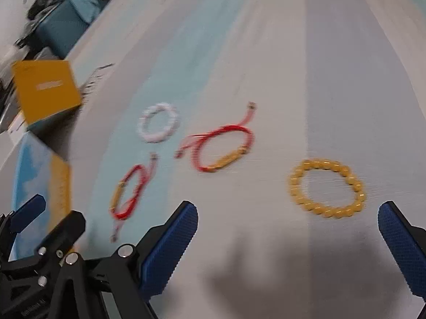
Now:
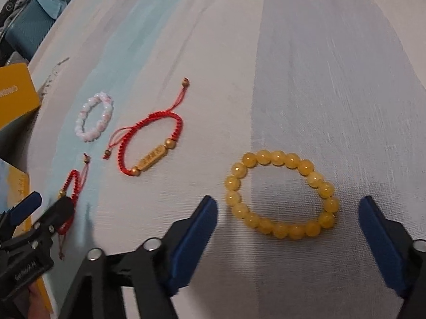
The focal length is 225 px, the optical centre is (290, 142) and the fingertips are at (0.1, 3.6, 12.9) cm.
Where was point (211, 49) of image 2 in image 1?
[268, 79]
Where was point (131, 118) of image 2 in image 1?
[201, 128]
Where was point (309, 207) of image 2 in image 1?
[346, 196]
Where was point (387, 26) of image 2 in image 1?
[402, 70]
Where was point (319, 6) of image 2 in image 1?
[350, 49]
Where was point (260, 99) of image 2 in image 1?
[311, 122]
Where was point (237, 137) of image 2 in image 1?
[296, 148]
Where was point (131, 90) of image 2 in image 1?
[197, 104]
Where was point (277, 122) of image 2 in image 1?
[325, 140]
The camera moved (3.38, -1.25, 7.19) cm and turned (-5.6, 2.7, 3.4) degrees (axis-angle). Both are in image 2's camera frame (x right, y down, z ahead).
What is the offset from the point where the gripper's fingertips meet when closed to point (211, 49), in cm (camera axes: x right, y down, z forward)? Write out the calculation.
Match in image 1: (268, 79)
Lens distortion: too large to triangulate
Estimated depth ≈ 21.0 cm
Right of the camera ≈ -8.3 cm
Down from the camera ≈ -9.8 cm
Offset = (right, down, depth) − fingertips = (-8.3, -9.8, 21.0) − (0.1, 3.6, 12.9) = (-8.4, -13.4, 8.1) cm
If I closed now, would that point be between the fingertips? no
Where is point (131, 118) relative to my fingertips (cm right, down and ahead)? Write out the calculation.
Match in image 1: (201, 128)
Lens distortion: too large to triangulate
Estimated depth ≈ 17.9 cm
Right of the camera ≈ -15.6 cm
Down from the camera ≈ -2.4 cm
Offset = (right, down, depth) − fingertips = (-15.6, -2.4, 17.9) − (0.1, 3.6, 12.9) = (-15.7, -6.0, 5.0) cm
If I closed now, would that point be between the fingertips? no
